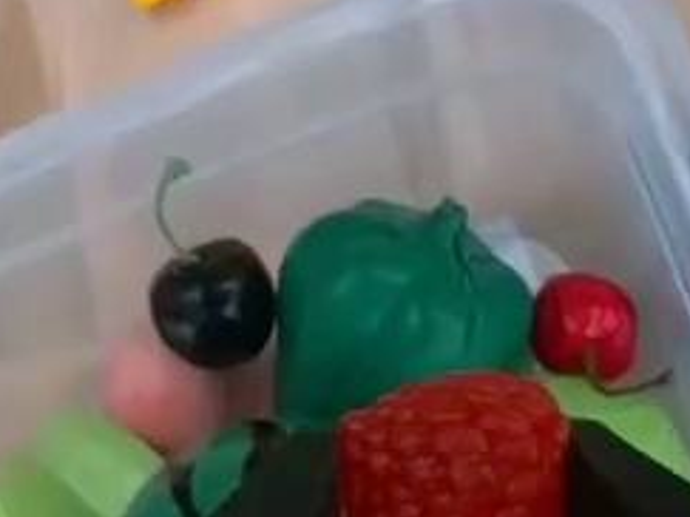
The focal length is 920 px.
If I nudge the dark cherry located at (214, 305) away from the red cherry located at (586, 325), which way does it travel in the photo, left or right?
left

Suppose the image is rotated so its right edge becomes the top edge. Would the dark cherry located at (214, 305) be below or above the red strawberry located at (458, 470)?
below

Turn the image a quarter turn counterclockwise. Which of the dark cherry located at (214, 305) or the red strawberry located at (458, 470) would then be further right?
the red strawberry

Taking the top-left corner as the origin, which would have the maximum y pixel coordinate, the dark cherry located at (214, 305) or the red strawberry located at (458, 470)?
the red strawberry

If this photo were printed on thin paper and viewed through the back against a light, would the red cherry located at (586, 325) appear to the left or right of the red strawberry located at (458, 470)?
left

